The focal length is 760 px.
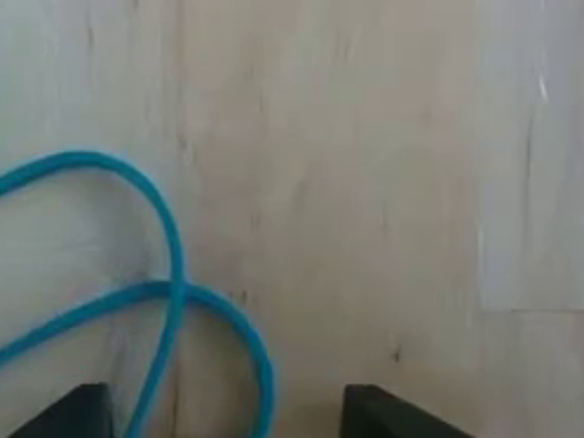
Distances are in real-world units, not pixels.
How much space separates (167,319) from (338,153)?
35 mm

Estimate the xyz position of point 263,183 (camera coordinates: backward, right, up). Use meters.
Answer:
(-0.113, -0.004, 0.005)

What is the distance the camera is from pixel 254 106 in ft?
0.375

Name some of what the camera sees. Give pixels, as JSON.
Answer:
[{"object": "blue rubber band", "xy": [139, 293]}]

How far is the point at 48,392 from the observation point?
103mm

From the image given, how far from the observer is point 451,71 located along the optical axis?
0.393 feet

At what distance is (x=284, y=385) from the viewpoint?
0.109m

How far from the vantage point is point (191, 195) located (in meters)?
0.111

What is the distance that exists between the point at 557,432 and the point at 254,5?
76 millimetres

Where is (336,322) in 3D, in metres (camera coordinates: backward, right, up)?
(-0.112, 0.006, -0.015)

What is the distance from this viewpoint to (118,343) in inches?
4.16

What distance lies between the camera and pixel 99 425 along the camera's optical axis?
9.0cm

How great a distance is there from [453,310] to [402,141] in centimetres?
2.6

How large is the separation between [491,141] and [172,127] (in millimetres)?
47

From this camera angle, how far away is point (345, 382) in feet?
0.363
